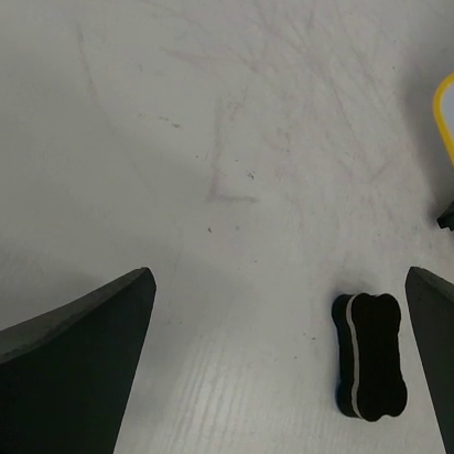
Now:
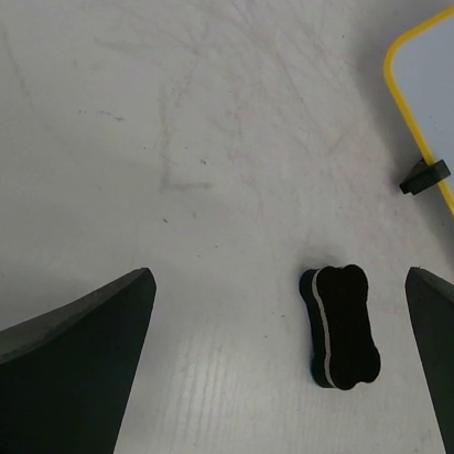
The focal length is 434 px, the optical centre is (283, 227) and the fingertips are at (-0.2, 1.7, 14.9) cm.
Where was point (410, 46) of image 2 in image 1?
out of view
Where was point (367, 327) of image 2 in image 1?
[396, 359]
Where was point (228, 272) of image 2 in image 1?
[265, 288]
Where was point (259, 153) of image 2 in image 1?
[305, 173]
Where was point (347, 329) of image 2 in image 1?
[377, 359]
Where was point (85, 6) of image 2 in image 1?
[156, 14]
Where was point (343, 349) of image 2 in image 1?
[371, 379]
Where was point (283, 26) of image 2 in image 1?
[338, 52]
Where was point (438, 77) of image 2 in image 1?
out of view
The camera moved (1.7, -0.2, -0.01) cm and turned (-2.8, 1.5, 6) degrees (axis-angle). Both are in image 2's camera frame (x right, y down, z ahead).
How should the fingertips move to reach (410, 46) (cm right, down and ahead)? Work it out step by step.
Same point in image 1: out of view, so can't triangulate
Depth by eye ≈ 30.9 cm
Right of the camera = (x − centre x) × depth / focal length = (410 − 283) × 30.9 / 434 = 9.0 cm
Down from the camera = (y − centre y) × depth / focal length = (46 − 227) × 30.9 / 434 = -12.9 cm
Offset = (right, down, depth) − fingertips = (9.0, -12.9, 30.9) − (-0.2, 1.7, 14.9) = (9.2, -14.6, 16.0) cm
Is that point where the fingertips would close? no
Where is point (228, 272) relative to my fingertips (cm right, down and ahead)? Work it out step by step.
Same point in image 1: (265, 288)
Lens distortion: small
With the camera's turn undone = (265, 288) rotated by (2.8, -1.5, -6) degrees = (259, 269)
Disparity in x = 259 − 228 = 31 px
Pixels from centre = 259 − 283 = -24 px
Depth = (focal length × move right − pixels from centre × move ahead) / disparity = (434 × 1.7 − (-24) × (-0.01)) / 31 = (737.8 − 0.24) / 31 = 737.56 / 31 = 23.8 cm
Right of the camera = (x − centre x) × depth / focal length = (228 − 283) × 23.8 / 434 = -3.0 cm
Down from the camera = (y − centre y) × depth / focal length = (272 − 227) × 23.8 / 434 = 2.5 cm
Offset = (right, down, depth) − fingertips = (-3.0, 2.5, 23.8) − (-0.2, 1.7, 14.9) = (-2.8, 0.8, 8.9) cm
Is that point where the fingertips would close? no
